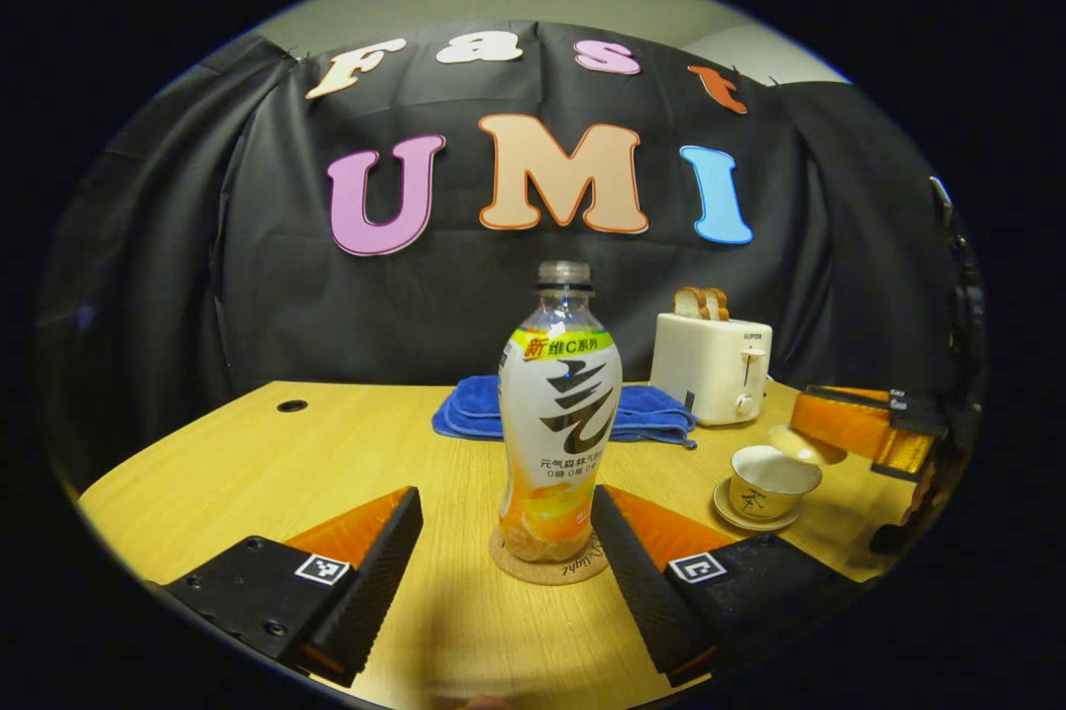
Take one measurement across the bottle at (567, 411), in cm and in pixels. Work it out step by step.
Physical size ≈ 5.2 cm
Edges: (500, 411), (615, 411)
Apparent size = 615 − 500 = 115 px
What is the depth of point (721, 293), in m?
0.428
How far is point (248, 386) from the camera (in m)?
0.599
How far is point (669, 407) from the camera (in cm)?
40.1
